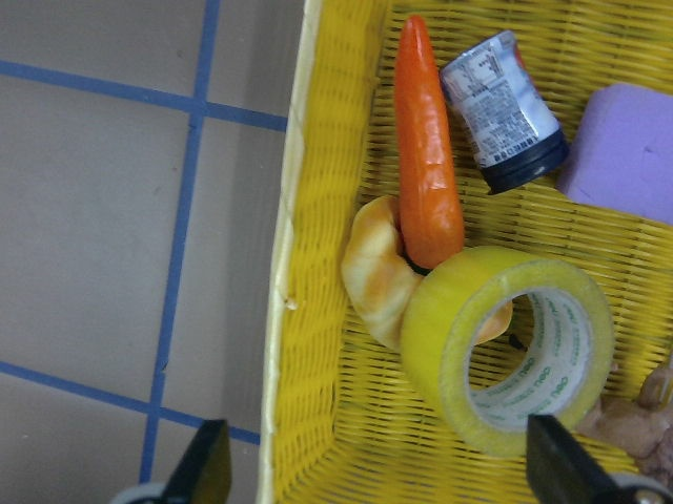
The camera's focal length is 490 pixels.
<question>If the carrot near (x=431, y=212) started tipping sideways toward the tape near (x=559, y=377), which side of the carrot near (x=431, y=212), right or left as the camera sees it, would need a brace?
(A) left
(B) right</question>
<answer>B</answer>
<question>Suppose the frame gets spun around a half turn. Would the tape near (x=559, y=377) then be to the right or left of the carrot near (x=431, y=212)?
(A) right
(B) left</question>
<answer>B</answer>
